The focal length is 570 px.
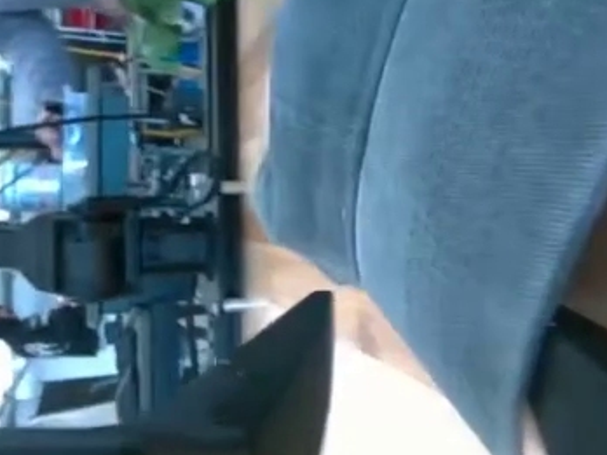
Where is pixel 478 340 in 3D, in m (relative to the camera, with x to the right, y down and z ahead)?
(0.030, 0.020, 0.096)

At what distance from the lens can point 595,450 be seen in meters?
0.072

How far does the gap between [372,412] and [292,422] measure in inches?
6.01

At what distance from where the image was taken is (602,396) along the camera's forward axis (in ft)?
0.229

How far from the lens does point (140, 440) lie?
0.037 meters

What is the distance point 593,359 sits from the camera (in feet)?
0.237

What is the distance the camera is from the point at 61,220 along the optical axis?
48.1 cm

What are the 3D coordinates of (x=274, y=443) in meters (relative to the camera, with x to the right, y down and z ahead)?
(-0.003, 0.025, 0.066)

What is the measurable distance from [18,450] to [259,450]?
28 millimetres

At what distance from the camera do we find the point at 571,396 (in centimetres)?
7.8

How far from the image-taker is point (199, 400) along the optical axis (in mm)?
67

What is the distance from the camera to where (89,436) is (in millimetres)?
38

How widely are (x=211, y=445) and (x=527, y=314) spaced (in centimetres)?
5.5

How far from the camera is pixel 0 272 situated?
482 mm

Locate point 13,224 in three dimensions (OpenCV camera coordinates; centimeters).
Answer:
(-22.8, -0.3, 48.0)
